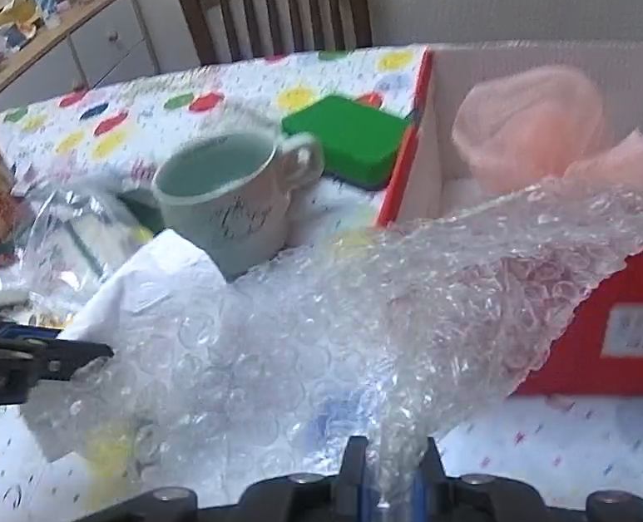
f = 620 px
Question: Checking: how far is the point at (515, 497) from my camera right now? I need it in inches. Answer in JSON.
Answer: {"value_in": 4}

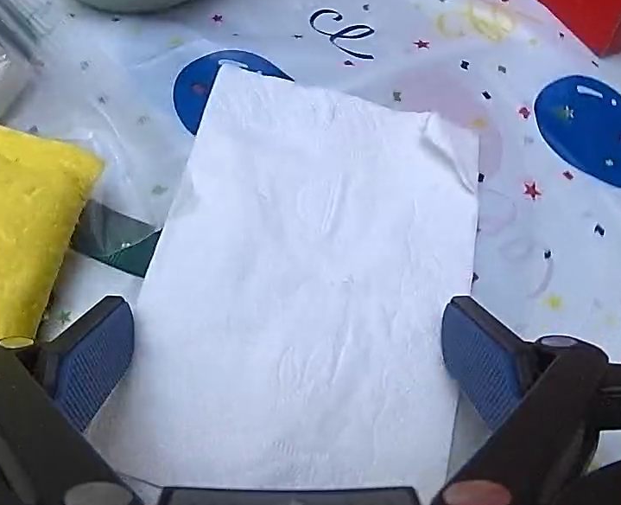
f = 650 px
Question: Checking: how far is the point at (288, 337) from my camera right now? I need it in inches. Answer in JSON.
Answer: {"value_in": 6}

